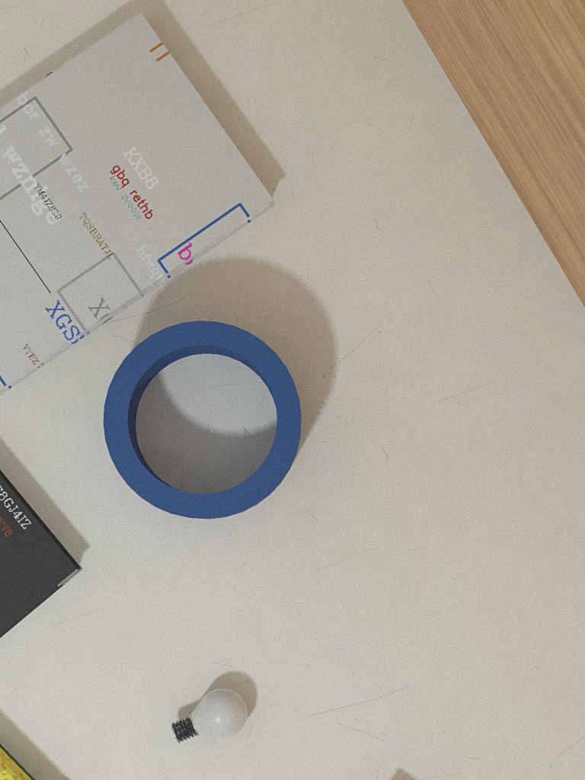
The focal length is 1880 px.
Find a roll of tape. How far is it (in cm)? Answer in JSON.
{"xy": [158, 359], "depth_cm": 95.8}
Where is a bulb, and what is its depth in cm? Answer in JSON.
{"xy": [213, 717], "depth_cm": 96.7}
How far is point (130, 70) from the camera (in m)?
0.998
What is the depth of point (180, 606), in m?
0.996
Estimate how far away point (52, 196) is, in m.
0.993
